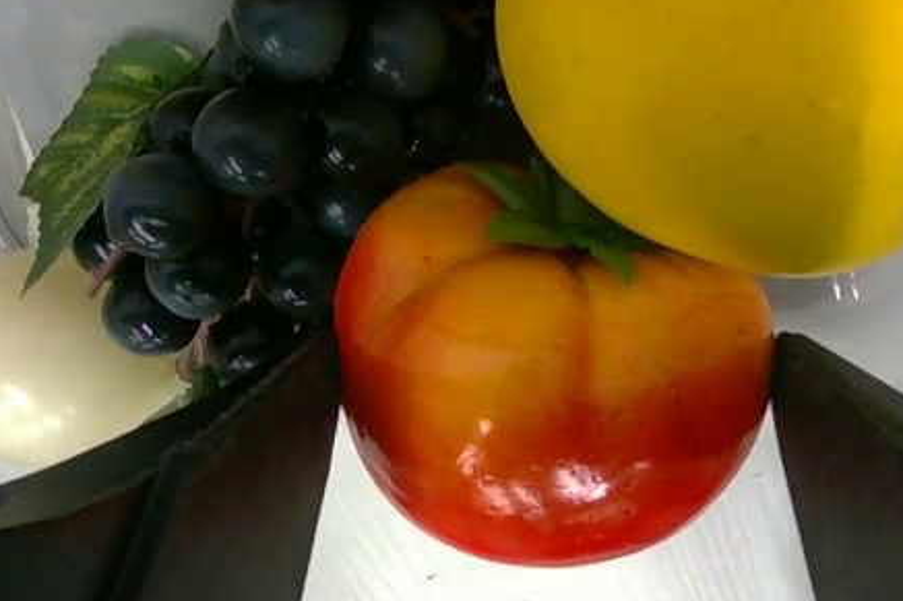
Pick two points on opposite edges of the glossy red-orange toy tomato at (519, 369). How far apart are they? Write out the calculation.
Physical size: about 7.0 cm
Edges: (341, 278), (730, 476)
Size in the image = sqrt((730 - 341)^2 + (476 - 278)^2) = 436 px
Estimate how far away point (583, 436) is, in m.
0.115
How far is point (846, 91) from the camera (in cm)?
8.7
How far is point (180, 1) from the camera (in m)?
0.175
